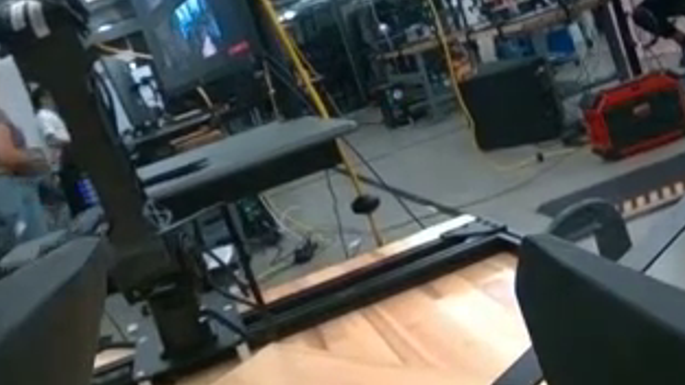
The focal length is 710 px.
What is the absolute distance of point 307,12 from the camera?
5.09 m

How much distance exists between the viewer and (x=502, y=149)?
14.750 feet

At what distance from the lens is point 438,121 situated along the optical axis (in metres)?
5.41

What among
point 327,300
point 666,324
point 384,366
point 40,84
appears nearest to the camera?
point 666,324

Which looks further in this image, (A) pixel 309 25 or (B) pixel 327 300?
(A) pixel 309 25

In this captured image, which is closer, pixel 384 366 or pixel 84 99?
pixel 384 366

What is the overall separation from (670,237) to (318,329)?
20.54 inches

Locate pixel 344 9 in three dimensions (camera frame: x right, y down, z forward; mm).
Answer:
(6, -1327, 5095)

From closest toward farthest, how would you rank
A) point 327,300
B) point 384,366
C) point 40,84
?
1. point 384,366
2. point 40,84
3. point 327,300

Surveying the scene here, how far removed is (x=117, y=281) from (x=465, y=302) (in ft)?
1.15

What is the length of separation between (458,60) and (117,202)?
4566mm

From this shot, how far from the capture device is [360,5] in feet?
16.79

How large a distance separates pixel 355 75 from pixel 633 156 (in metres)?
2.09

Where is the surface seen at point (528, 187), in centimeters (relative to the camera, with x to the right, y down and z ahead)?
(92.1, -3.5, 371.8)

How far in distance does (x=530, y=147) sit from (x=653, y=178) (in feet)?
3.69

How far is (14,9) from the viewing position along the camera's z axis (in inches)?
23.18

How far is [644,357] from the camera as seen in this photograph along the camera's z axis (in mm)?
83

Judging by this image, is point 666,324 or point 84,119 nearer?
point 666,324

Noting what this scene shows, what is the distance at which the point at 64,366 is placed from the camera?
87mm

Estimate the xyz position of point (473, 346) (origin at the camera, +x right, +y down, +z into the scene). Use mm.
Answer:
(107, 128, 622)

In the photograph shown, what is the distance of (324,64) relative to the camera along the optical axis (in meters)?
5.15

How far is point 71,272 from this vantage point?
0.09m

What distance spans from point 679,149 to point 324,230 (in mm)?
1760
